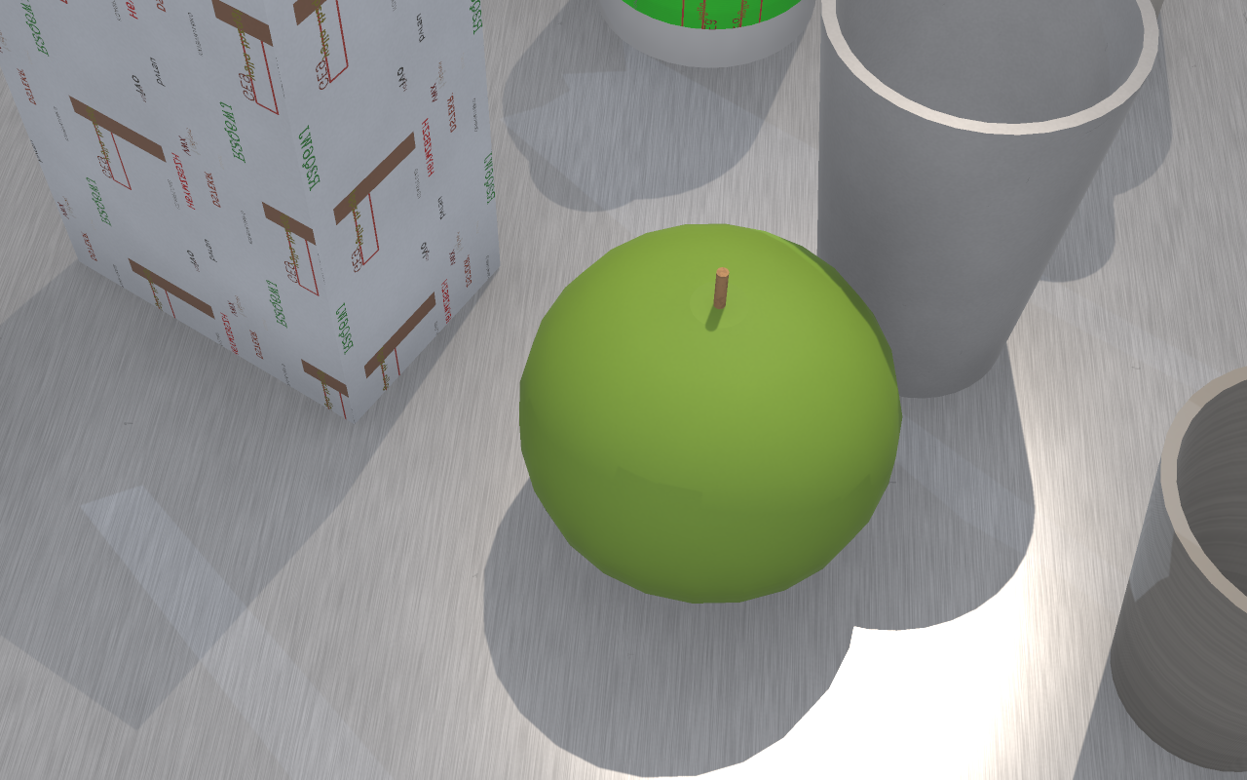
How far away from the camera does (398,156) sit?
1.186 feet

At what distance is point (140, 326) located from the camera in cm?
42.3

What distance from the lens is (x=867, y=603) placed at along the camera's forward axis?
1.243 feet

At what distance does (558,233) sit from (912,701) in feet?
0.524

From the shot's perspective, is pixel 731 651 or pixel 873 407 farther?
pixel 731 651

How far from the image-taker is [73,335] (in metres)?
0.420

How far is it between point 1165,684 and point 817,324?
0.104 metres

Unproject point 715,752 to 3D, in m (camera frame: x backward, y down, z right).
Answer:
(-0.357, 0.079, 0.020)

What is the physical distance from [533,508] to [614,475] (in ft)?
0.226

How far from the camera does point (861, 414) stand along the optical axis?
1.090 feet

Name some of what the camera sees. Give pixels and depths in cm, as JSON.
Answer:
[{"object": "cup", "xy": [960, 185], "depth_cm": 33.6}]

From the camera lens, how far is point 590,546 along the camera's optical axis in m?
0.344

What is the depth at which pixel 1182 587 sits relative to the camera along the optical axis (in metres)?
0.308

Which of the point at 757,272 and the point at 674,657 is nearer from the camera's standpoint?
the point at 757,272

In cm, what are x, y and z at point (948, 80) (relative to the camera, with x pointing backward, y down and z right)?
(-39.4, -7.5, 7.9)

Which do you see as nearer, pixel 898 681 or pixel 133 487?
pixel 898 681

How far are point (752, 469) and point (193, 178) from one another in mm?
141

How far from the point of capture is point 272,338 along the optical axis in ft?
1.302
